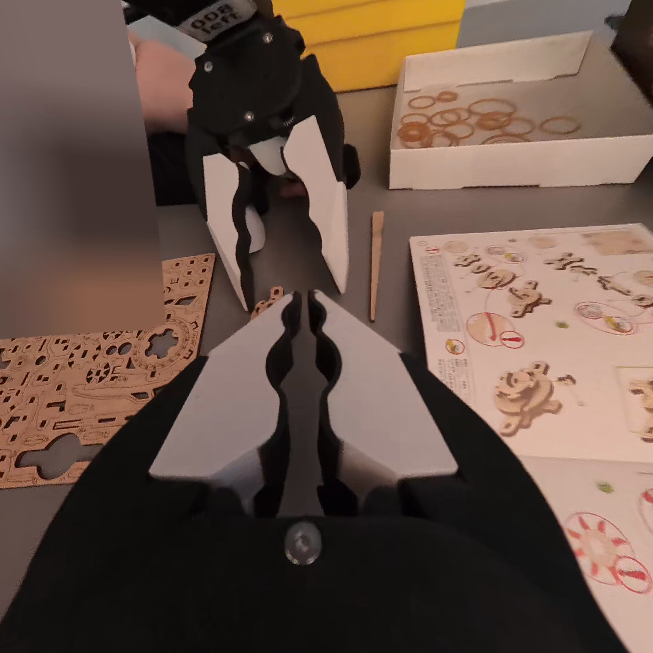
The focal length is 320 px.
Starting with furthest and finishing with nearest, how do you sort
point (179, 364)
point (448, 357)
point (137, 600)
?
point (179, 364) → point (448, 357) → point (137, 600)

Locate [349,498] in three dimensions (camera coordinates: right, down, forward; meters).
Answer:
(0.009, 0.080, 0.148)

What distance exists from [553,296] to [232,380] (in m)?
0.18

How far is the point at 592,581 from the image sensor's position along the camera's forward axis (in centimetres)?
12.4

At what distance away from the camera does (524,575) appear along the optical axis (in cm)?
5.2

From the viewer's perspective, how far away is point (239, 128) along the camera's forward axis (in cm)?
18.7

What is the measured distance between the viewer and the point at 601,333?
160 millimetres

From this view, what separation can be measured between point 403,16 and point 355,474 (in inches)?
17.07

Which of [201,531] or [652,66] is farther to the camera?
[652,66]

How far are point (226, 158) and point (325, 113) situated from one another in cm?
6.6

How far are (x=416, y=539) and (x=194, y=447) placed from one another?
0.153 ft

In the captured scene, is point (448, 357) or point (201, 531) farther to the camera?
point (448, 357)

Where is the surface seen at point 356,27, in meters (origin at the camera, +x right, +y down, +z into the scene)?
(0.029, -0.316, 0.335)

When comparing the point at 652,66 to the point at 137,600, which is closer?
the point at 137,600

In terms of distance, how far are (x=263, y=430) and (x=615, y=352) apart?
0.17 meters

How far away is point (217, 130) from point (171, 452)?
196 millimetres

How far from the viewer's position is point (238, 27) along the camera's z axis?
17.6 centimetres

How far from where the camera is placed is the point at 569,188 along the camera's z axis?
0.24 metres

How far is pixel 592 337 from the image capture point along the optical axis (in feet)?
0.52

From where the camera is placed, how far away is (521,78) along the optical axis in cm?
33.8

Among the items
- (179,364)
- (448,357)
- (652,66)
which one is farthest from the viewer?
(652,66)

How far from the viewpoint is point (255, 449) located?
6.8 cm

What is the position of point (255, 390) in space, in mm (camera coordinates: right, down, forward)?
(-19, 17, 83)
